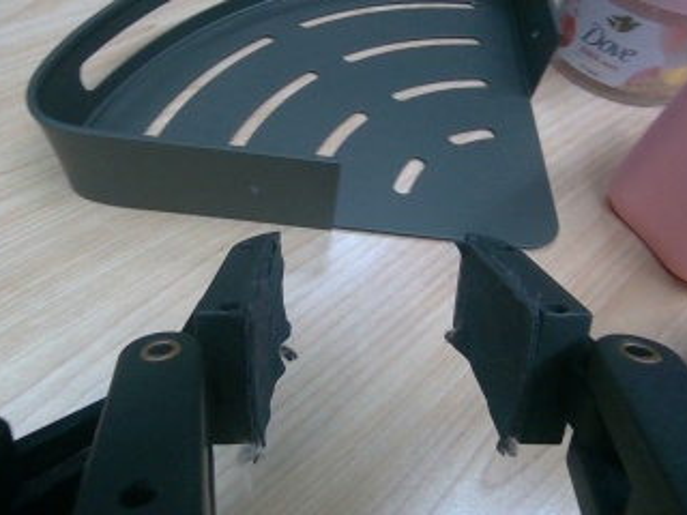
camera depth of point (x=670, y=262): 20 centimeters
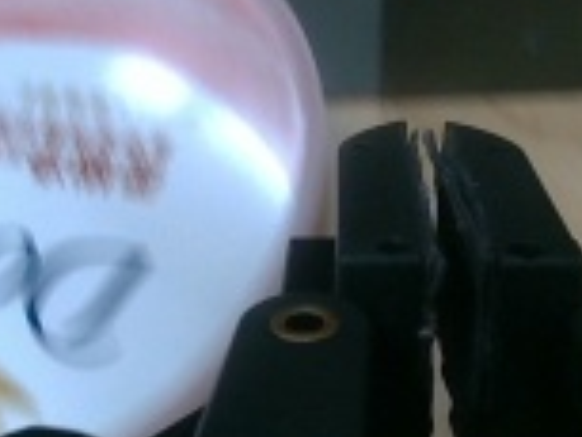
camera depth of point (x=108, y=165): 12 centimeters
